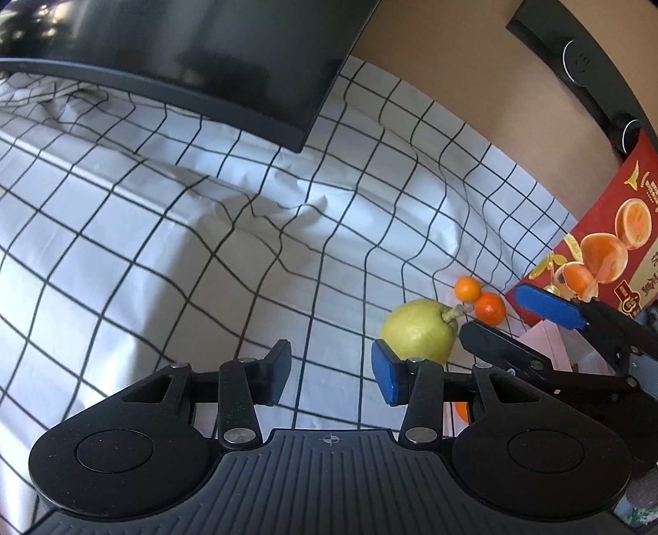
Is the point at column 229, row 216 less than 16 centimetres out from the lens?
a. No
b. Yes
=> a.
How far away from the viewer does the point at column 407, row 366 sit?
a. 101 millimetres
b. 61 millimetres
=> a.
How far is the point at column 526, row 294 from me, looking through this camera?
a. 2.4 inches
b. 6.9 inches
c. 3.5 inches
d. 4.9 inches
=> b.
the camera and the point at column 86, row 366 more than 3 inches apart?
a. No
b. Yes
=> b.
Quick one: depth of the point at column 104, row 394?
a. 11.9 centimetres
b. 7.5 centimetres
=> a.
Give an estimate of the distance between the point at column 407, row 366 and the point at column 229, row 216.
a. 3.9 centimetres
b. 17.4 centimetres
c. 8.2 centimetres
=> b.
